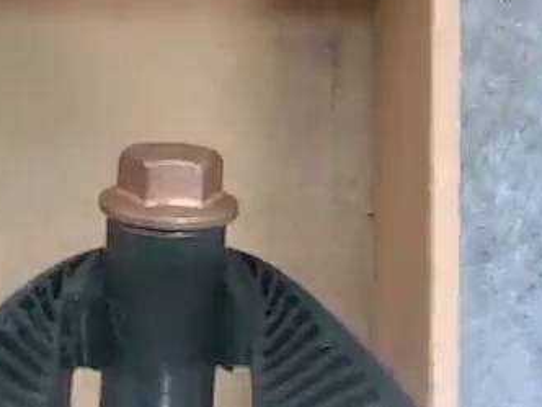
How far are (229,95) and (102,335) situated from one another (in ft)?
0.357

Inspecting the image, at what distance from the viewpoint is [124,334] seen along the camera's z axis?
0.377ft

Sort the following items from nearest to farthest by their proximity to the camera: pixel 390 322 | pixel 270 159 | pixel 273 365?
pixel 273 365 → pixel 390 322 → pixel 270 159

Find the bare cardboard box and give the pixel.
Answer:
(417, 66)

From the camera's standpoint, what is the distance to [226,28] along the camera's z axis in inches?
8.35

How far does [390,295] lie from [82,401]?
0.091 metres

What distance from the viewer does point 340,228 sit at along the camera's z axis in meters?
0.204

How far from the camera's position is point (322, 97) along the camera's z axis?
20.7 cm

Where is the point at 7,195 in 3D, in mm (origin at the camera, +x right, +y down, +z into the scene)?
(-77, -2, 214)

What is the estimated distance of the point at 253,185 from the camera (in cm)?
20.8

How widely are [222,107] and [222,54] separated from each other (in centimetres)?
1.6

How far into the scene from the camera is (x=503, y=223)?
0.198 metres

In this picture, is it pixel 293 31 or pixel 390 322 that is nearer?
pixel 390 322

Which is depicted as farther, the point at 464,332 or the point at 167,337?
the point at 464,332

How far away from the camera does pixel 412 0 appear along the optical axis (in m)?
0.164

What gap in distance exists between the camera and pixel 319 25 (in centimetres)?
21.0

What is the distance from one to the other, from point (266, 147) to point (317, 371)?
115mm

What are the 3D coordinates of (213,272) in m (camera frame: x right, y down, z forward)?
(-0.009, 0.011, 0.115)
